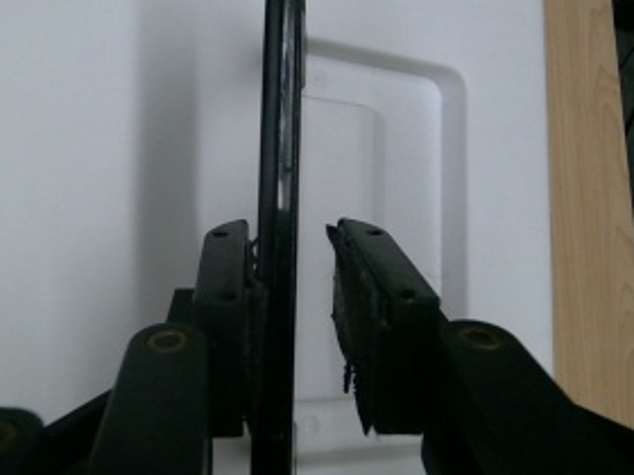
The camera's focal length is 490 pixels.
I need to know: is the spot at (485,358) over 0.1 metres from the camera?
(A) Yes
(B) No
B
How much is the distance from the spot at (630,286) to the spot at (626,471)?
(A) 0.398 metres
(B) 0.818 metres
A
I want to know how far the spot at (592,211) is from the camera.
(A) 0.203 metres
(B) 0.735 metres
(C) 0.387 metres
C
